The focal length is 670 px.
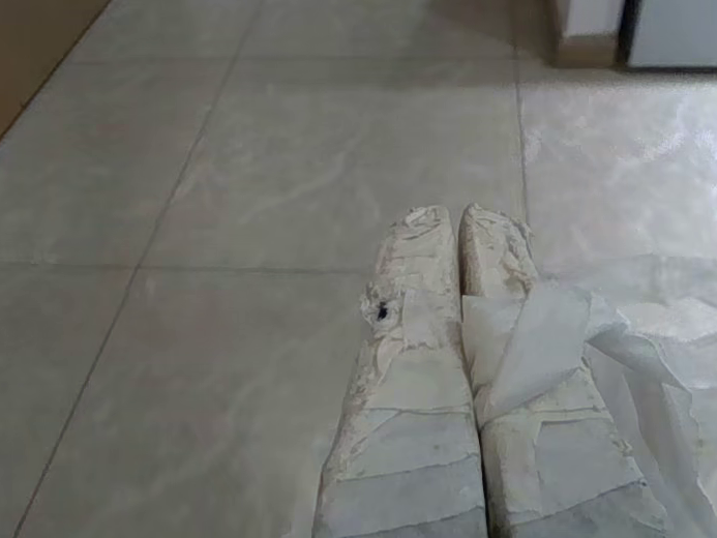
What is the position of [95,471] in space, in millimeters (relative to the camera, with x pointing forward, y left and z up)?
(845, 323, -250)

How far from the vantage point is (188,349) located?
3.139 feet

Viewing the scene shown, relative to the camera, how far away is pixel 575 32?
1291mm

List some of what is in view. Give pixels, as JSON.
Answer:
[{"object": "bag", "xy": [663, 349]}]

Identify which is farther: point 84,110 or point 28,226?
point 84,110

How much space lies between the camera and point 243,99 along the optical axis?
4.518ft

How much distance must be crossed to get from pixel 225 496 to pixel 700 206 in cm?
83.1

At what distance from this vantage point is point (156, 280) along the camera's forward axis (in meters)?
1.056

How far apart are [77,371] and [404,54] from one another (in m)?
0.913

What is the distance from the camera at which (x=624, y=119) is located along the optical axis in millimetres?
1213

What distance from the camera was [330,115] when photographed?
1308 millimetres

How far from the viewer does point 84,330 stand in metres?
1.001

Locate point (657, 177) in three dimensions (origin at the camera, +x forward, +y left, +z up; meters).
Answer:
(1.095, -0.502, 0.153)

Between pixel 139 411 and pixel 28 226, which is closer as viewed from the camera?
pixel 139 411

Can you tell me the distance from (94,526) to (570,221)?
786mm

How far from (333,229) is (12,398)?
516 mm

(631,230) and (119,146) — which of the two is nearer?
(631,230)

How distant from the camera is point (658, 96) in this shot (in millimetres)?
1248
